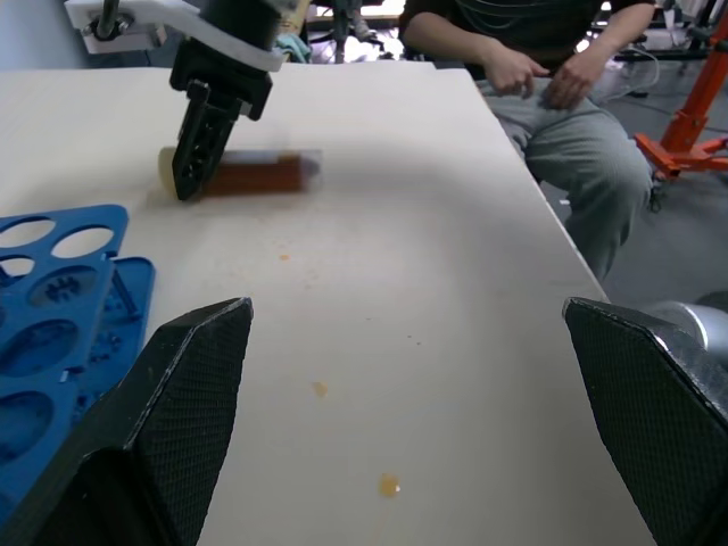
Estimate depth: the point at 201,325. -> Maybe 7.6 centimetres.
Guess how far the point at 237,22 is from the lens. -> About 26.7 centimetres from the camera.
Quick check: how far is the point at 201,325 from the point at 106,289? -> Roughly 14.7 centimetres in a straight line.
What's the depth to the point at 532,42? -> About 96.1 centimetres.
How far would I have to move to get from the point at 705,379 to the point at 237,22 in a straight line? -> Just about 29.2 centimetres.
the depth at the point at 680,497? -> Its depth is about 6.4 centimetres.
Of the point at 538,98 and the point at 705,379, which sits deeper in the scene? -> Farther: the point at 538,98
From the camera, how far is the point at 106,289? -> Around 19.5 centimetres.
